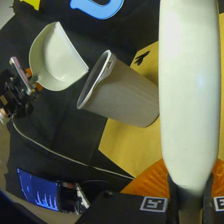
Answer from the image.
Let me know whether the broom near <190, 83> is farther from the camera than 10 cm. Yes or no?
No.
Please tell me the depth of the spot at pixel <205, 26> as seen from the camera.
Roughly 5.9 cm.
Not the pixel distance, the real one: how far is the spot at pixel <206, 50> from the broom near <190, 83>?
2.2 cm
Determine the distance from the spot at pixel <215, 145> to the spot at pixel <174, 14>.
Roughly 9.1 cm.
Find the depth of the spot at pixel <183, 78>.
That's 6.9 cm.
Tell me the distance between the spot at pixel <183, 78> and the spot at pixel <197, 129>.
Approximately 3.1 cm.
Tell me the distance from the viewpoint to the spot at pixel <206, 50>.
Around 6.2 cm.
